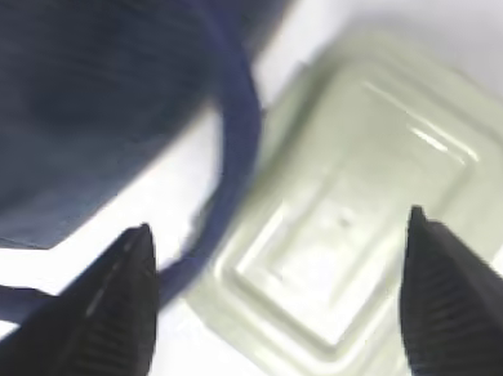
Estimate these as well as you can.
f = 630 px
In this image, the lid sits on the gripper's right.
Counting only the direction the gripper points, the lid is ahead of the jaw tips by 110 mm.
